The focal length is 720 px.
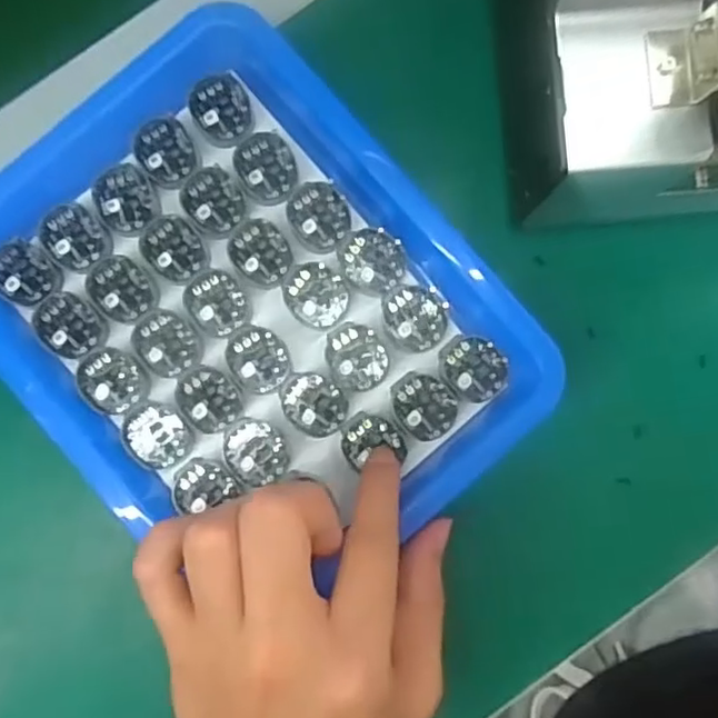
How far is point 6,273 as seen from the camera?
29.6 centimetres

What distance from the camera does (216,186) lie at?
0.299 meters

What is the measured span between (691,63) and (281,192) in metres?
0.158

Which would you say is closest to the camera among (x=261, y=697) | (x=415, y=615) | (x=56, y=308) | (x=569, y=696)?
(x=261, y=697)

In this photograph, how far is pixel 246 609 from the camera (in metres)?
0.226

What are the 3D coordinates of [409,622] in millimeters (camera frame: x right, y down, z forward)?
(19, 99, 268)

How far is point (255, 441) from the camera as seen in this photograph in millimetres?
293

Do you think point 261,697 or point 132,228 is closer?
point 261,697

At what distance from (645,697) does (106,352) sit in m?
0.316

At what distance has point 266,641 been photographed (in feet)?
0.738

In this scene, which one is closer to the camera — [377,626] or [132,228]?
[377,626]

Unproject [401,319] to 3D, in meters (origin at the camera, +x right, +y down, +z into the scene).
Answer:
(0.018, -0.016, 0.296)

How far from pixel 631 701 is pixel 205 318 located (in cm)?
29.3

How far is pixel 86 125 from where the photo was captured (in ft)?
0.964

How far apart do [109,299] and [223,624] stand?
0.142m

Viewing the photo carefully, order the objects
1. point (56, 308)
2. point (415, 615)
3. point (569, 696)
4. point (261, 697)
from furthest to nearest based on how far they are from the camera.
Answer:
point (569, 696), point (56, 308), point (415, 615), point (261, 697)

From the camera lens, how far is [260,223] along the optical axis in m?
0.299

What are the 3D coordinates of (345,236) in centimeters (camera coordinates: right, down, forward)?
(-0.6, -5.1, 29.9)

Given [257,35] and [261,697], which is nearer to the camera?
[261,697]

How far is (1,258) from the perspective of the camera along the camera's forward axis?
29.5 centimetres

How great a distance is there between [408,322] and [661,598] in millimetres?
235

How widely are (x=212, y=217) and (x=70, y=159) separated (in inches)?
2.46

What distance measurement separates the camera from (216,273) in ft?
0.978
